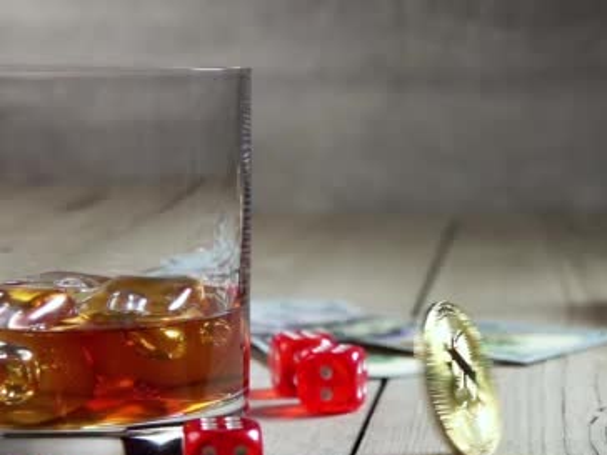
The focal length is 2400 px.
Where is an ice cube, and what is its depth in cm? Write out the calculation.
Pixel: (145, 300)
Edge pixels: (80, 305), (205, 295)
Span in the image = √((205 - 80)² + (305 - 295)²) = 125 px
True span ≈ 3.2 cm
Depth = focal length · true span / span in the image = 2400 · 3.2 / 125 = 61.4 cm
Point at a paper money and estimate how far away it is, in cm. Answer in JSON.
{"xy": [491, 332], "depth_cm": 81.6}
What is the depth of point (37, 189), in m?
0.602
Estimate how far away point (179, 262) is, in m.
0.619
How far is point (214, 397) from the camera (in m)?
0.620
